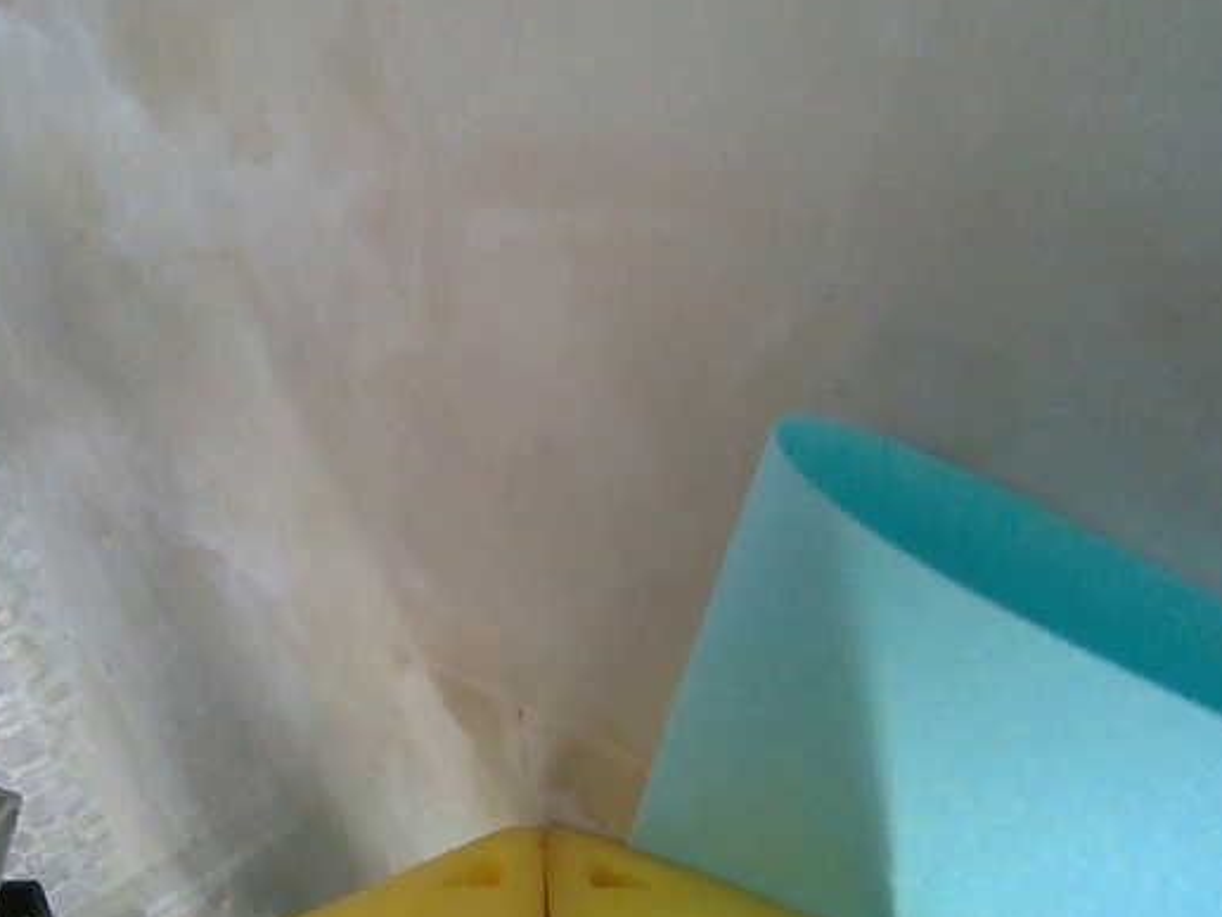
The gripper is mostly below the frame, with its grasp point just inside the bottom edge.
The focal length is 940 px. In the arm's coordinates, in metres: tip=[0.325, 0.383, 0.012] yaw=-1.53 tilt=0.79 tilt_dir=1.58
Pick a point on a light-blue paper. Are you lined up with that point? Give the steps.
Light-blue paper: at (967, 735)
Going straight down, the gripper lands at: (556, 864)
Offset right in the image ≈ 0.034 m
Offset up in the image ≈ 0.035 m
Image right, in the arm's axes = (cos(yaw), sin(yaw)) = (cos(-1.53), sin(-1.53)) = (0.041, -0.999)
Image up, in the arm's axes = (-sin(yaw), cos(yaw)) = (0.999, 0.041)
Move = offset right × image right + offset up × image up = 0.034 × (0.041, -0.999) + 0.035 × (0.999, 0.041) = (0.036, -0.033) m
Goal = tip + move = (0.325, 0.383) + (0.036, -0.033) = (0.361, 0.350) m
Length of the move = √(0.036² + (-0.033)²) = 0.049 m
Lined up (within 0.02 m)? 0.049 ≥ 0.02, so no
